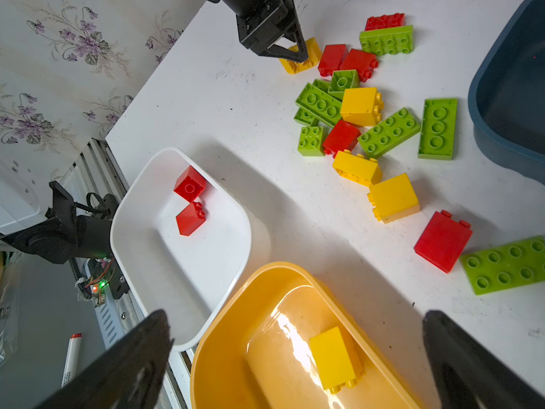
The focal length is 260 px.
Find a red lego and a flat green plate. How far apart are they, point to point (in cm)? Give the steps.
Red lego: at (443, 241), depth ≈ 22.5 cm
Flat green plate: at (509, 264), depth ≈ 21.7 cm
Difference in the image plane ≈ 5.3 cm
Depth difference = 22.5 − 21.7 = 0.8 cm
Total distance = √(difference in the image plane² + depth difference²) = √(5.3² + 0.8²) = 5.4 cm
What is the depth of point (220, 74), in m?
0.50
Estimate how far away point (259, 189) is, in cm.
37.1
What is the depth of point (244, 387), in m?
0.28
